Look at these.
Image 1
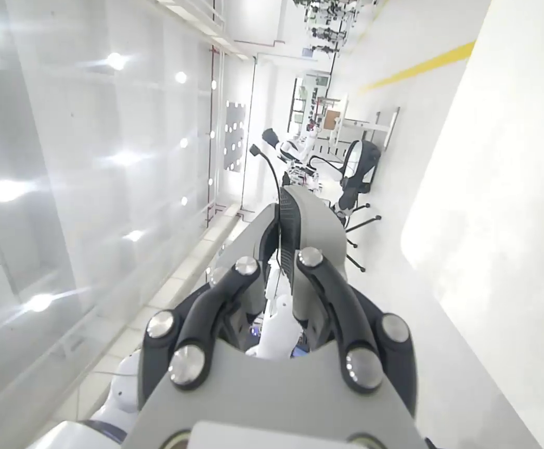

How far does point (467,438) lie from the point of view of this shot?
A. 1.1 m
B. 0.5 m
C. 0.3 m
A.
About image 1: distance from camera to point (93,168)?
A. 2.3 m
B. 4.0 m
B.
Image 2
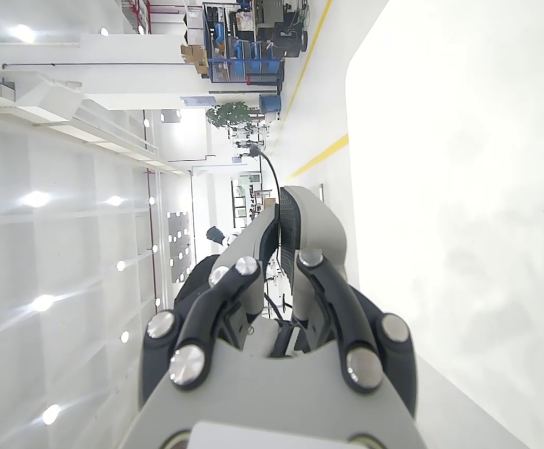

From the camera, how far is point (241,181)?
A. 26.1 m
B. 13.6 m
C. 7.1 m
C.
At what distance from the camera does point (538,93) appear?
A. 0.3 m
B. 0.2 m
B.
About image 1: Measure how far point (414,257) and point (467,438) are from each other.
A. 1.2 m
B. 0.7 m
A.
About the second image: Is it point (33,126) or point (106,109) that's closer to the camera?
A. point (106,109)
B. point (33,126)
B.
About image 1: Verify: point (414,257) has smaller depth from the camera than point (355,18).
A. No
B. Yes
B.
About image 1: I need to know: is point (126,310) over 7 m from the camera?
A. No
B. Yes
A.
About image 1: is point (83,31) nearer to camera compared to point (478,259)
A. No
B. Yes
A.
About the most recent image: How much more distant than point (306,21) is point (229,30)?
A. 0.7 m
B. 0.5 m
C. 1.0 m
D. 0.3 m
C.
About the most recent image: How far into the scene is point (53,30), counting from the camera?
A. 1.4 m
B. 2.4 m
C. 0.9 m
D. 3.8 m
D.
